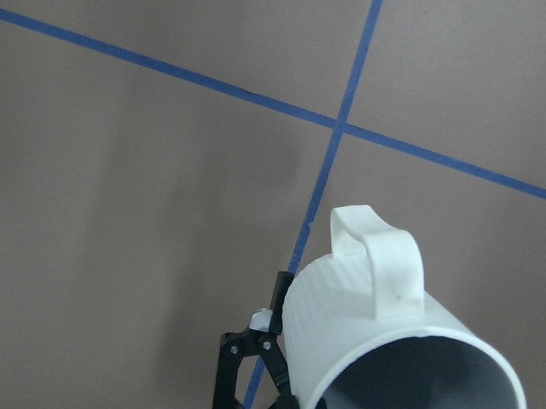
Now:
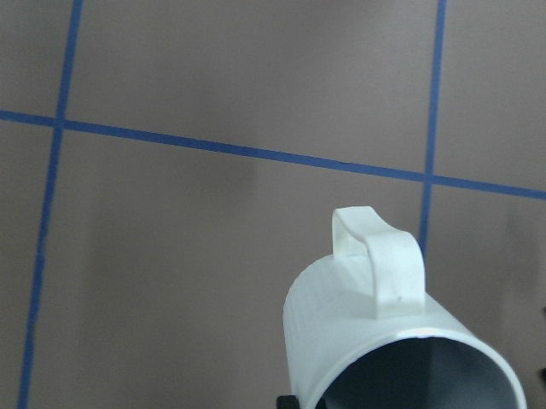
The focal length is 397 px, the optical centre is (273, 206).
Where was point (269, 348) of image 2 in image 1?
[135, 274]
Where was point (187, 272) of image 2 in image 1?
[59, 180]
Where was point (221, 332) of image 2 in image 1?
[86, 250]
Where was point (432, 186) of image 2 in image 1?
[343, 135]
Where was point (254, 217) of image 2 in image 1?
[140, 135]
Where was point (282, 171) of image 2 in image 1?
[179, 90]
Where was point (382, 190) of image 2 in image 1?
[286, 130]
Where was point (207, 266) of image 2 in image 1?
[82, 178]
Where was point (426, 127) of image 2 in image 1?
[348, 69]
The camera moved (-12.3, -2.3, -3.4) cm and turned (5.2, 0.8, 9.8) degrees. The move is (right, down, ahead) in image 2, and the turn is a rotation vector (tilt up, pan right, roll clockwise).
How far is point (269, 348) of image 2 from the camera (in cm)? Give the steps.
Same point in image 1: (135, 274)
Lens distortion: small
Corrected for the turn = (135, 274) rotated by (-5.2, -0.8, -9.8) degrees = (143, 336)
Disparity in x = 143 - 269 = -126 px
Pixels from centre = 143 - 273 = -130 px
Depth = (focal length * move right - pixels from centre * move ahead) / disparity = (397 * (-12.3) - (-130) * (-3.4)) / (-126) = (-4883.1 - 442) / (-126) = -5325.1 / (-126) = 42.3 cm
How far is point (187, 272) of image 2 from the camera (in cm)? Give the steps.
Same point in image 1: (59, 180)
Lens distortion: small
Corrected for the turn = (59, 180) rotated by (-5.2, -0.8, -9.8) degrees = (53, 253)
Disparity in x = 53 - 187 = -134 px
Pixels from centre = 53 - 273 = -220 px
Depth = (focal length * move right - pixels from centre * move ahead) / disparity = (397 * (-12.3) - (-220) * (-3.4)) / (-134) = (-4883.1 - 748) / (-134) = -5631.1 / (-134) = 42.0 cm
